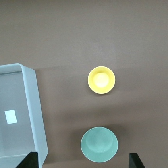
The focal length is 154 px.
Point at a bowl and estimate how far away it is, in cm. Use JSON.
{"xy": [99, 144], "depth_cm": 54.6}
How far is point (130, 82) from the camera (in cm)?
50.8
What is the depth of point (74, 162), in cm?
55.6
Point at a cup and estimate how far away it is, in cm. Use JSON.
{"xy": [101, 80], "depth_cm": 50.4}
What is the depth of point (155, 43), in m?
0.487
